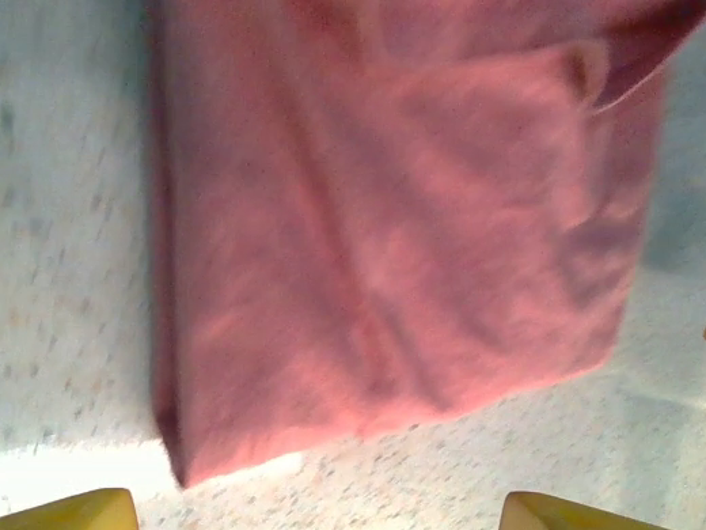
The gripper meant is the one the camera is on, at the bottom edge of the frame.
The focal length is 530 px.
wrist-cam vertical offset from the gripper axis to the pink cloth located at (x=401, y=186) (metres):
up: 0.032
L/R of the pink cloth w.r.t. gripper:
right
